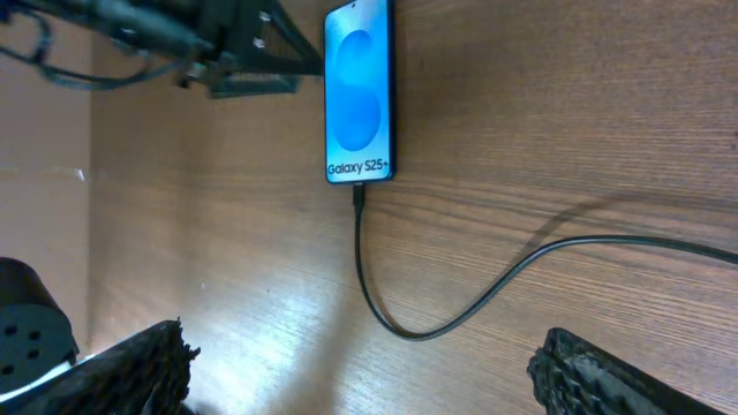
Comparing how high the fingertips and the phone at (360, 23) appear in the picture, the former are lower.
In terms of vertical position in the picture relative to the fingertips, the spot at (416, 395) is further down.
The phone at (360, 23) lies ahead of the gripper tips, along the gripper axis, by 283mm.
